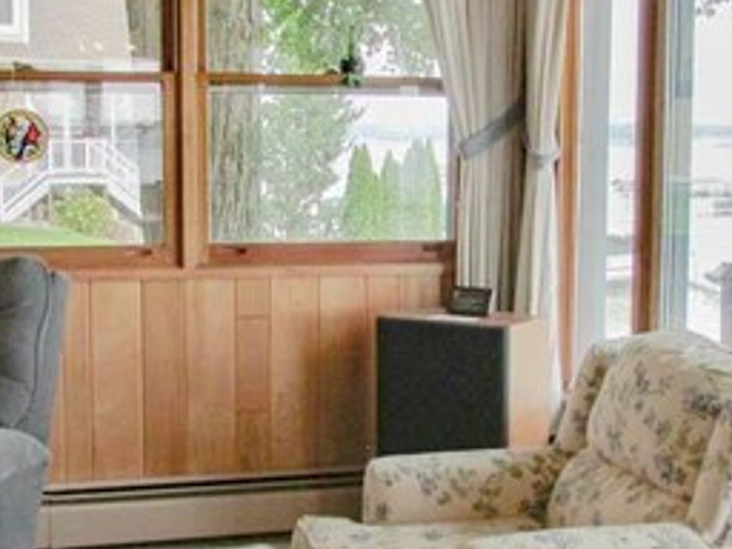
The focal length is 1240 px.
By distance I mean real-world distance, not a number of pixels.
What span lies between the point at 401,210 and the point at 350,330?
460 mm

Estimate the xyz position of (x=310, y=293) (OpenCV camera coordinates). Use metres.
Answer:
(-0.19, 0.06, 4.21)

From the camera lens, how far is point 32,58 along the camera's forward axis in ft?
13.2

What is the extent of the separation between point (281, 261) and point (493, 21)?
108 cm

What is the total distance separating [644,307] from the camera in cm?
364

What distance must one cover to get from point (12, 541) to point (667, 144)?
208 cm

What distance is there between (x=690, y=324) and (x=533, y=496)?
760 millimetres

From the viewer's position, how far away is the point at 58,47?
4.03 m

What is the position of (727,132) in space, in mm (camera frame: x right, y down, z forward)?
(961, -376, 3302)

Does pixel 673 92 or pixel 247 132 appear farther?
pixel 247 132

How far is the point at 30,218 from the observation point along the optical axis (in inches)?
160

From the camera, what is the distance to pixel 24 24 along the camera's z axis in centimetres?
401

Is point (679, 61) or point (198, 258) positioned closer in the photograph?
point (679, 61)

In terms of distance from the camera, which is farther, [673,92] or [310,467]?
[310,467]

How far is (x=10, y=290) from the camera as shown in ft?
10.6

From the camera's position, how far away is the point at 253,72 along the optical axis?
4.15 meters

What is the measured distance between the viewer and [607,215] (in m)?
4.06

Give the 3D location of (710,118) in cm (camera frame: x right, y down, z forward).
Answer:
(94, -42, 338)

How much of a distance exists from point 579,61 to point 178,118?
1341 millimetres

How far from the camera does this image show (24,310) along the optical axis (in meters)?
3.23

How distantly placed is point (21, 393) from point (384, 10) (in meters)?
1.87
